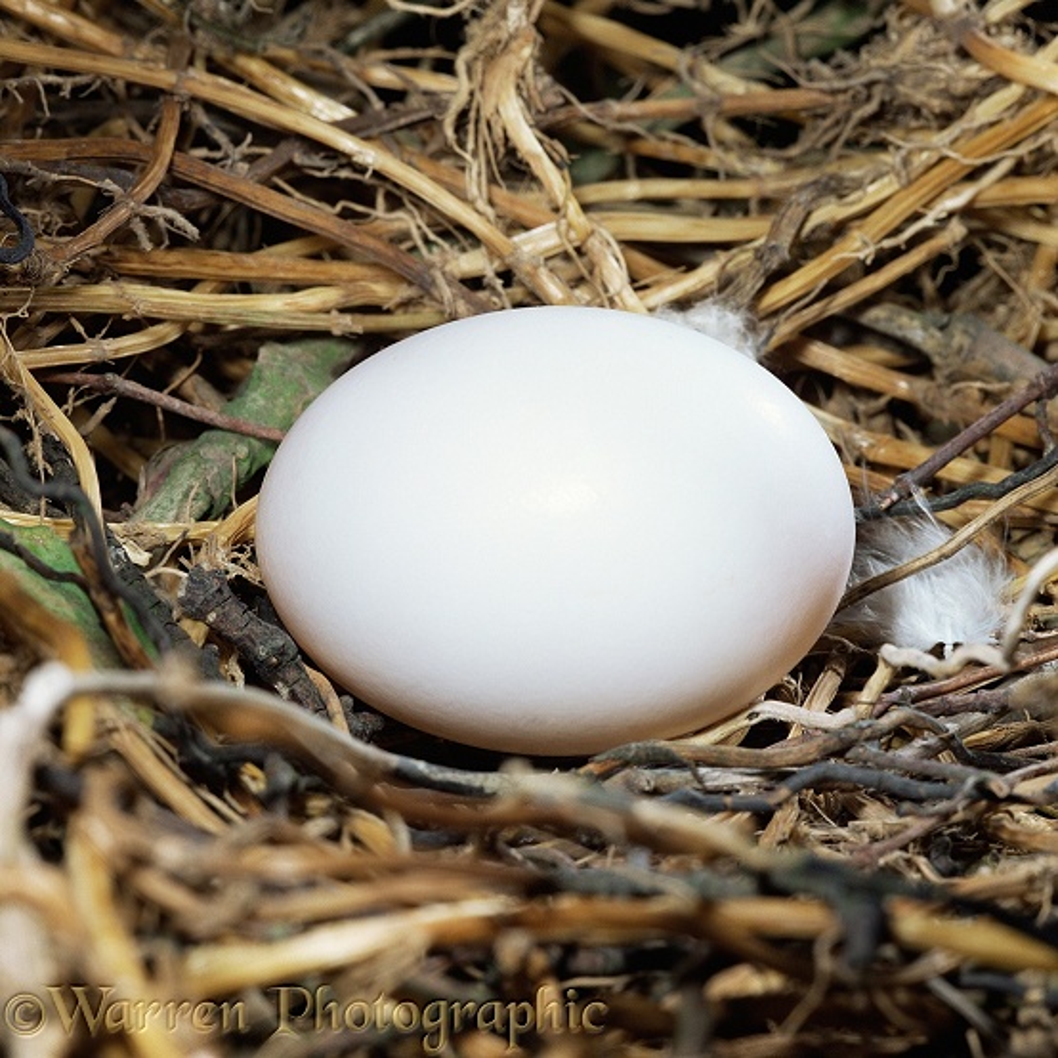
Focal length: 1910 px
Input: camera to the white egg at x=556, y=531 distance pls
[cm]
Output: 11.8 cm
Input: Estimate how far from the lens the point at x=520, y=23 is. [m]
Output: 0.151 m
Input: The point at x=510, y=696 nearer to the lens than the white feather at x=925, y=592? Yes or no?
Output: Yes
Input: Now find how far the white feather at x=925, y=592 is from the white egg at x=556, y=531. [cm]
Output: 3.6 cm
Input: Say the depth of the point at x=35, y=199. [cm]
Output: 14.5 cm
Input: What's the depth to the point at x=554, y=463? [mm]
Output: 119 mm
